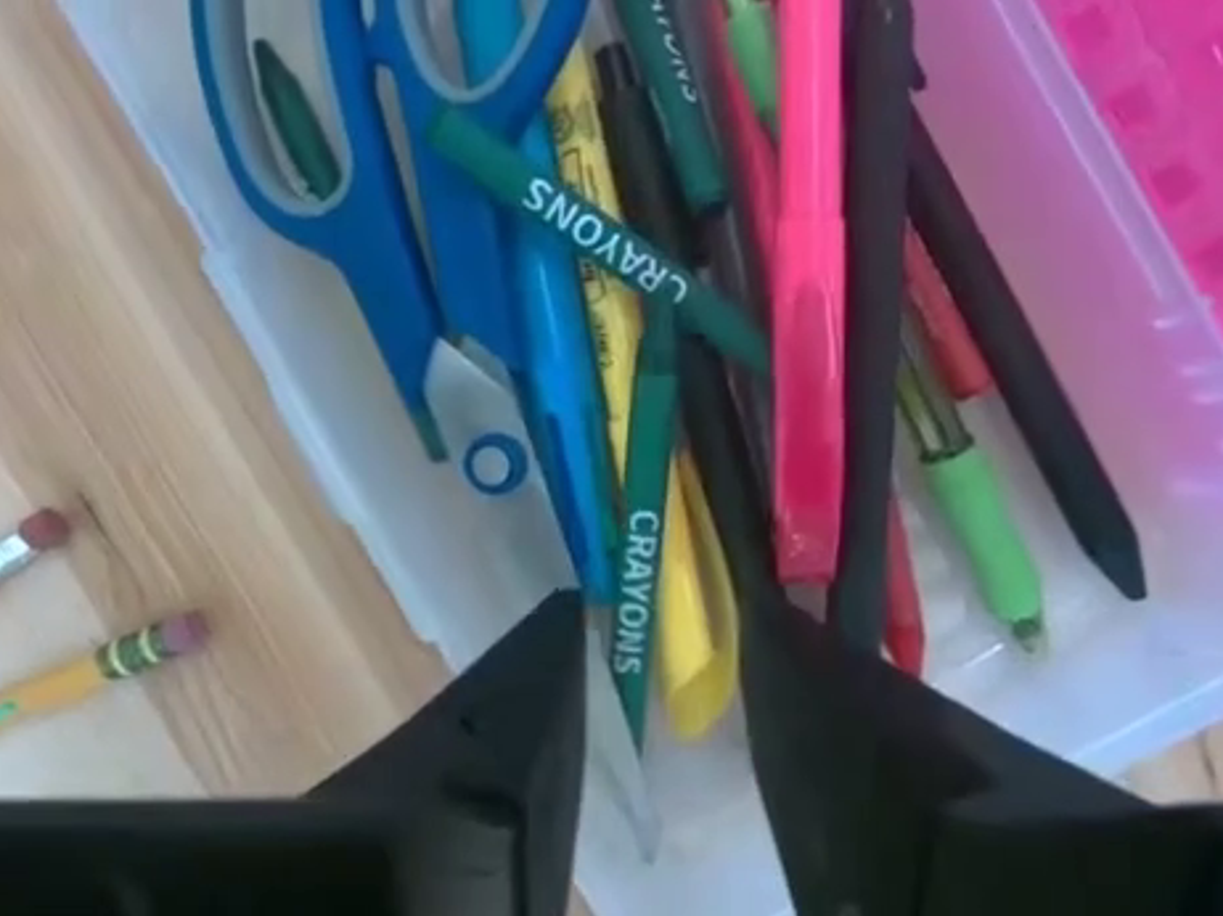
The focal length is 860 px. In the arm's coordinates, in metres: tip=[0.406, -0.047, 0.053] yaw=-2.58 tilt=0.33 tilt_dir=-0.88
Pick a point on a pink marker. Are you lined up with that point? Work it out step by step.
Pink marker: at (811, 567)
Where the gripper would land: (649, 571)
Error right in the image ≈ 0.029 m
Error up in the image ≈ 0.001 m
Image right, in the arm's axes = (cos(yaw), sin(yaw)) = (cos(-2.58), sin(-2.58)) = (-0.846, -0.533)
Image up, in the arm's axes = (-sin(yaw), cos(yaw)) = (0.533, -0.846)
Move = error right × image right + error up × image up = 0.029 × (-0.846, -0.533) + 0.001 × (0.533, -0.846) = (-0.024, -0.016) m
New position = tip + move = (0.406, -0.047) + (-0.024, -0.016) = (0.382, -0.063) m
Distance to move = √((-0.024)² + (-0.016)²) = 0.029 m
Lined up (within 0.02 m)? 0.029 ≥ 0.02, so no
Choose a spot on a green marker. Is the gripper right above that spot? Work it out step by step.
Green marker: at (959, 469)
Where the gripper would land: (649, 571)
Error right in the image ≈ 0.057 m
Error up in the image ≈ 0.019 m
Image right, in the arm's axes = (cos(yaw), sin(yaw)) = (cos(-2.58), sin(-2.58)) = (-0.846, -0.533)
Image up, in the arm's axes = (-sin(yaw), cos(yaw)) = (0.533, -0.846)
Move = error right × image right + error up × image up = 0.057 × (-0.846, -0.533) + 0.019 × (0.533, -0.846) = (-0.038, -0.046) m
New position = tip + move = (0.406, -0.047) + (-0.038, -0.046) = (0.368, -0.093) m
Distance to move = √((-0.038)² + (-0.046)²) = 0.060 m
Lined up (within 0.02 m)? 0.060 ≥ 0.02, so no
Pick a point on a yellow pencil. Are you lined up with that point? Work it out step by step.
Yellow pencil: at (170, 639)
Where the gripper would land: (649, 571)
Error right in the image ≈ -0.098 m
Error up in the image ≈ -0.017 m
Image right, in the arm's axes = (cos(yaw), sin(yaw)) = (cos(-2.58), sin(-2.58)) = (-0.846, -0.533)
Image up, in the arm's axes = (-sin(yaw), cos(yaw)) = (0.533, -0.846)
Move = error right × image right + error up × image up = -0.098 × (-0.846, -0.533) + (-0.017) × (0.533, -0.846) = (0.074, 0.067) m
New position = tip + move = (0.406, -0.047) + (0.074, 0.067) = (0.480, 0.020) m
Distance to move = √(0.074² + 0.067²) = 0.100 m
Lined up (within 0.02 m)? 0.100 ≥ 0.02, so no
